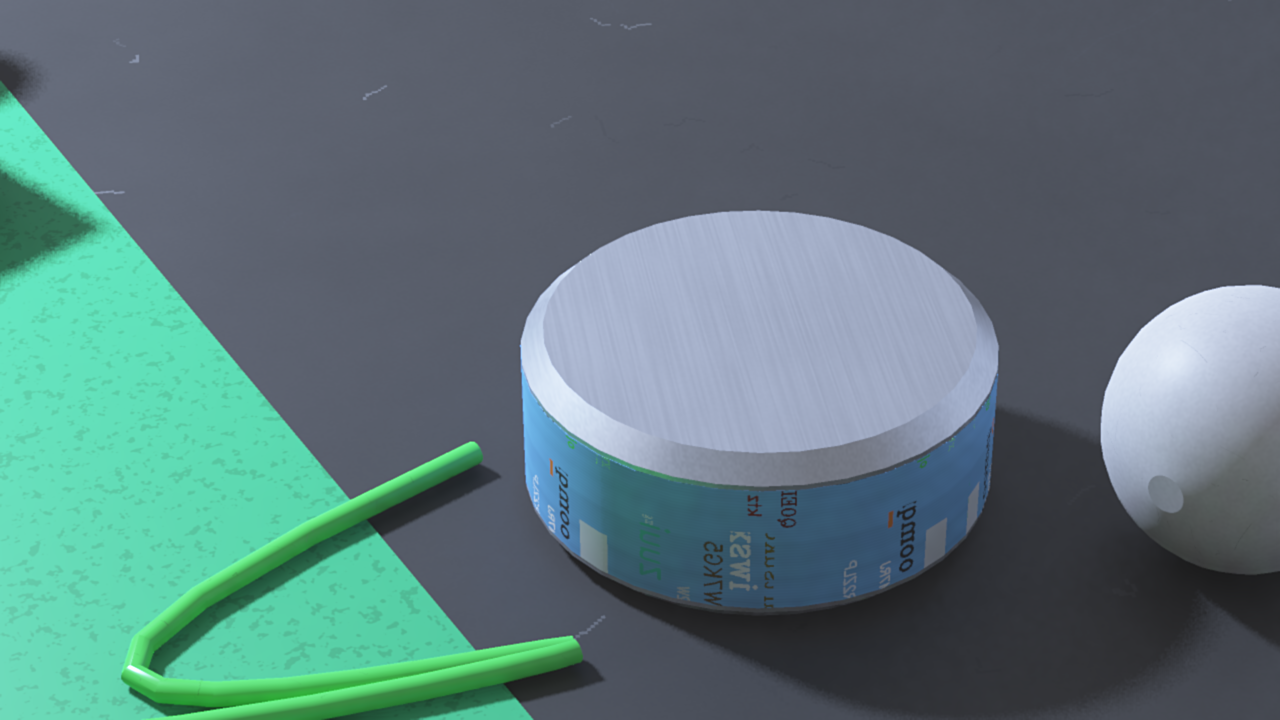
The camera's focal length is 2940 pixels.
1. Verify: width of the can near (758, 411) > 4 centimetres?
yes
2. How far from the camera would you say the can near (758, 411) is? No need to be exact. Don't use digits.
fifty centimetres
